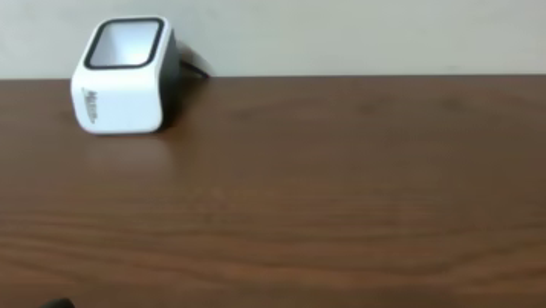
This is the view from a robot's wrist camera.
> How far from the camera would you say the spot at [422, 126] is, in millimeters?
479 millimeters
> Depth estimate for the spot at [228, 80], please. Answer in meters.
0.619 meters
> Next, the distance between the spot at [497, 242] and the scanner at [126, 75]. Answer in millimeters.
364 millimeters
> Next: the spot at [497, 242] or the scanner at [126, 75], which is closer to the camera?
the spot at [497, 242]
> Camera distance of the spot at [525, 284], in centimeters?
29.6 centimeters
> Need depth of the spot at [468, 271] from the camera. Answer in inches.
12.2 inches
